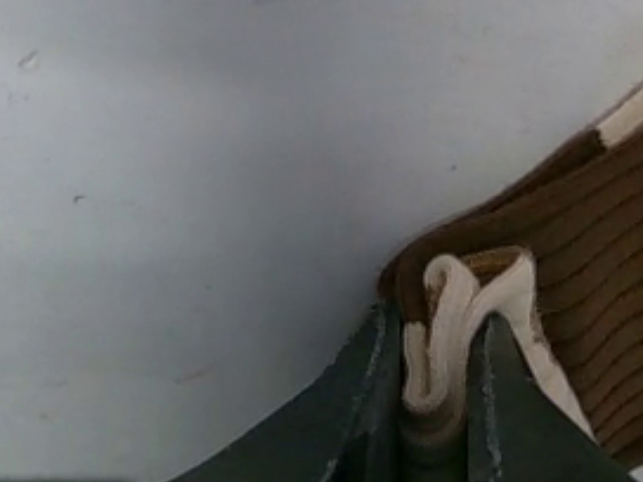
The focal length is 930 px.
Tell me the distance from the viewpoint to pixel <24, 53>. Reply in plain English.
About 12.2 cm from the camera.
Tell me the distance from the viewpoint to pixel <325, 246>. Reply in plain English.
About 14.8 cm from the camera.
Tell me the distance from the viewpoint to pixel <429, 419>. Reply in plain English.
About 14.0 cm from the camera.
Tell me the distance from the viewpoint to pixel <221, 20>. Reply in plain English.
About 12.7 cm from the camera.
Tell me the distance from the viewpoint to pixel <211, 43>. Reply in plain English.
About 12.8 cm from the camera.
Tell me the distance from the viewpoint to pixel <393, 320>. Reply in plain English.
About 13.7 cm from the camera.
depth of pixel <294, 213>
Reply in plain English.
The depth is 14.4 cm.
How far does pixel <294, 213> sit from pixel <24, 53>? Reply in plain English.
I get 4.4 cm.
